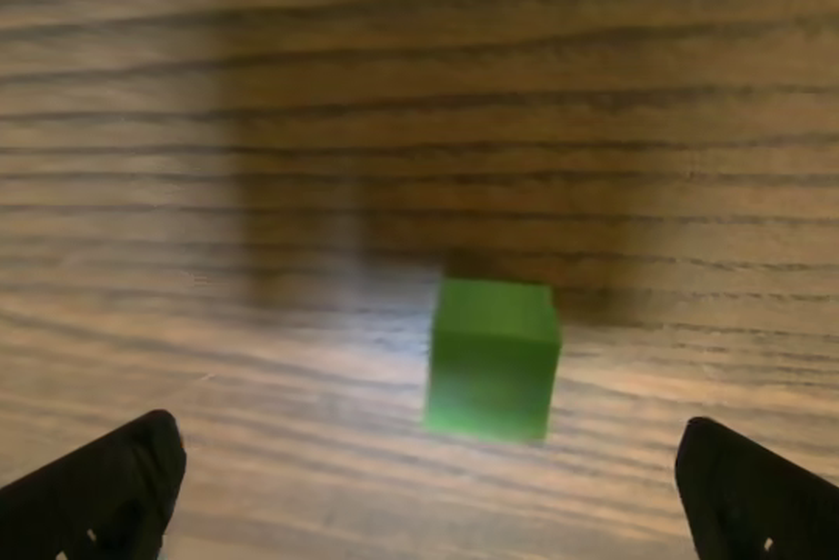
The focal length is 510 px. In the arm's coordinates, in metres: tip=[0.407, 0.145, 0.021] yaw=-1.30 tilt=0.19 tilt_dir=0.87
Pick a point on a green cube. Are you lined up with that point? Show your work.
Green cube: pixel (493, 358)
Where the gripper would land: (434, 408)
Error right in the image ≈ 0.011 m
Error up in the image ≈ 0.014 m
Image right, in the arm's axes = (cos(yaw), sin(yaw)) = (cos(-1.30), sin(-1.30)) = (0.267, -0.964)
Image up, in the arm's axes = (-sin(yaw), cos(yaw)) = (0.964, 0.267)
Move = error right × image right + error up × image up = 0.011 × (0.267, -0.964) + 0.014 × (0.964, 0.267) = (0.016, -0.007) m
Goal = tip + move = (0.407, 0.145) + (0.016, -0.007) = (0.423, 0.138) m
Distance to move = √(0.016² + (-0.007)²) = 0.017 m
Lined up (within 0.02 m)? 0.017 < 0.02, so yes
